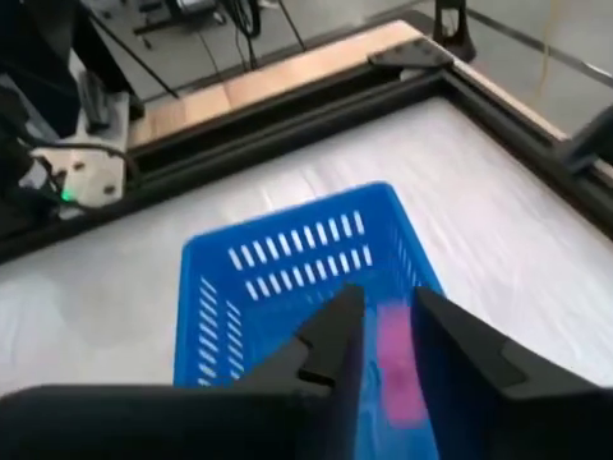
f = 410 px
Query: is the blue basket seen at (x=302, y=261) on the gripper's right side
Result: No.
Query: How far apart sideways are the gripper tips and the blurred purple trinket, and in what direction? Tell me briefly.
Result: Estimate: 1.4 centimetres right.
Query: Where is the blurred purple trinket vertically relative to where my hand is pointing, in the wrist camera image? Tell me briefly.
Result: Go 8.9 centimetres down.
Query: I need the approach-axis distance from the fingertips to the blurred purple trinket. Tell me briefly.
Result: 8.7 centimetres forward.
Query: find the forward offset of the blue basket from the fingertips along the approach axis
Tell me briefly.
Result: The blue basket is 12.5 centimetres ahead.
